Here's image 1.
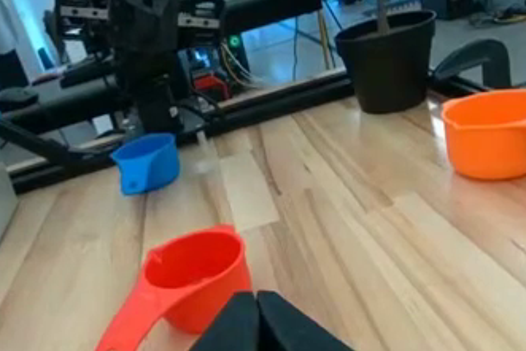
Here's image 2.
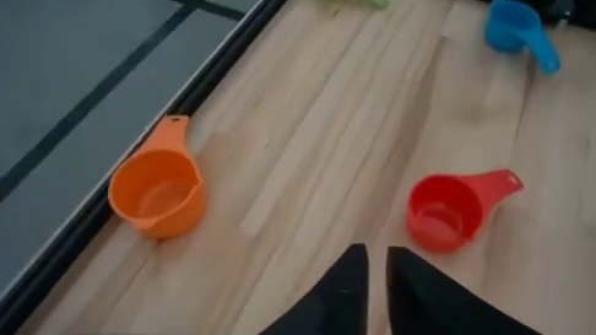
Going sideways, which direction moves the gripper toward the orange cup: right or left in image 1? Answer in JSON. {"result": "right"}
